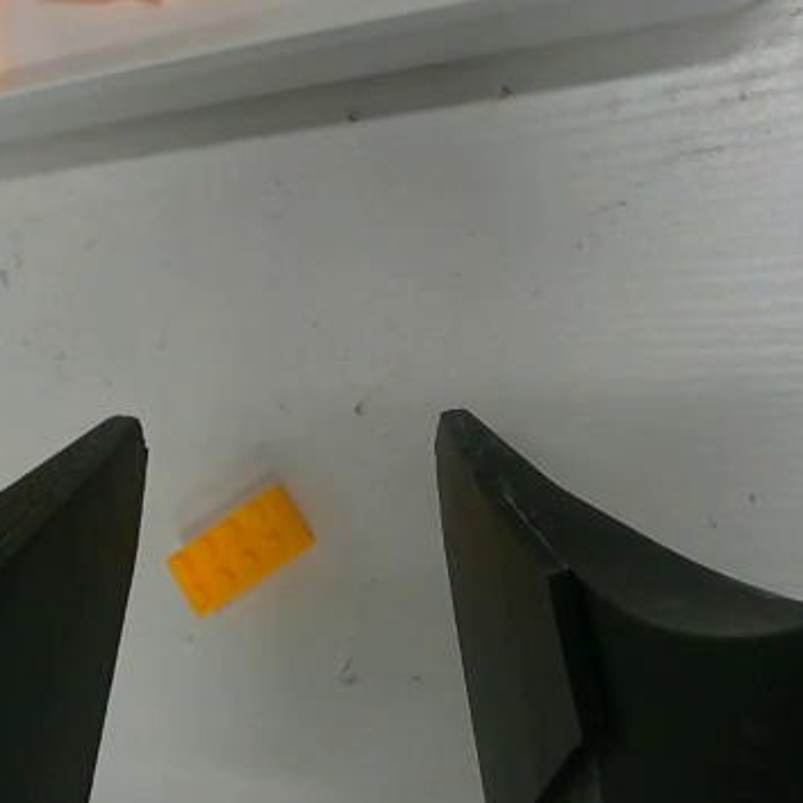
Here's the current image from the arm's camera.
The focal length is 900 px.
Prompt: From what you can see, is the orange brick seen at (262, 535) too wide to fit between fingers opened to 36 mm?
Response: no

Prompt: Say right or left: which way should the orange brick seen at (262, 535) move to be centred horizontally in this photo?
Response: right

